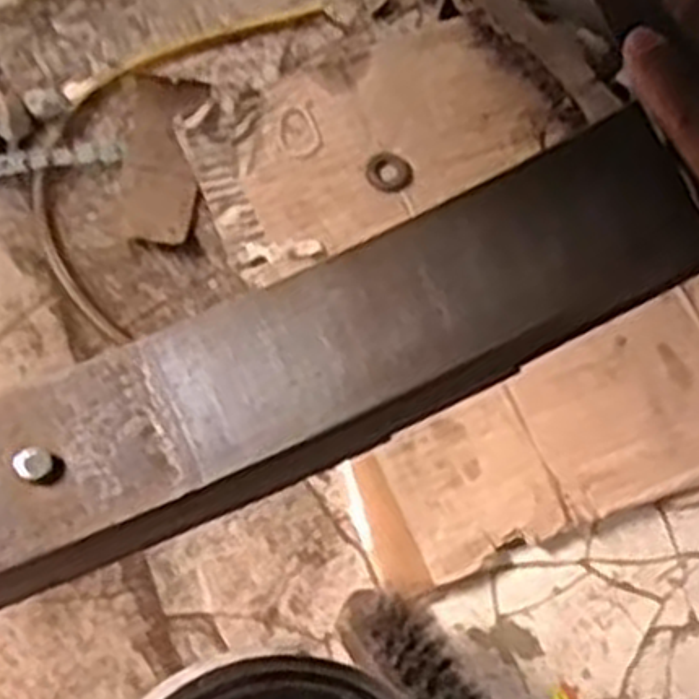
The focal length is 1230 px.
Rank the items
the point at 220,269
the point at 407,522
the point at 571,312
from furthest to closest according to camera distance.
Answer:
the point at 220,269, the point at 407,522, the point at 571,312

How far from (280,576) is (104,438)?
257 mm

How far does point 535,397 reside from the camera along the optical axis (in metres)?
0.714

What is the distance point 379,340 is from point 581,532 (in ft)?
0.916

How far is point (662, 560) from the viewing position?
0.679m

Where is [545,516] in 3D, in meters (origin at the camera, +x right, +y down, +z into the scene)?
(0.109, 0.093, 0.677)

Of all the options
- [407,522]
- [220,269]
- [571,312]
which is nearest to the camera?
[571,312]

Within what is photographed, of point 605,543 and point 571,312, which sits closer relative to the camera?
point 571,312

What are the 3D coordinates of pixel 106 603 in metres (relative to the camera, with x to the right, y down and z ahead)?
(-0.133, 0.140, 0.672)

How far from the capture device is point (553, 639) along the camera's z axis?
2.163ft

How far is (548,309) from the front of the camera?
44.8 centimetres

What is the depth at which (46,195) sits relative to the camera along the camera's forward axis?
2.519 feet

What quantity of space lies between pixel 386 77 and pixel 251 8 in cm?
10.3

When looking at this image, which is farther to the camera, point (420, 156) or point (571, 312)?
point (420, 156)

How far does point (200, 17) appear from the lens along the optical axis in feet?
2.678

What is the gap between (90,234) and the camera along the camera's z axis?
29.63 inches

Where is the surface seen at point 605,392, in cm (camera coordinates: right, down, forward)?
(15.1, 2.5, 71.8)

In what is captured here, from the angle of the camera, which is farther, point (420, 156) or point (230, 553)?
point (420, 156)

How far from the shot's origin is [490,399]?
707mm

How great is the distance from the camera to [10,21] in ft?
2.695

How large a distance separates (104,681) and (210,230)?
273 mm

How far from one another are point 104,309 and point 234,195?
4.08 inches

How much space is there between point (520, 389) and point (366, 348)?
28.2 centimetres
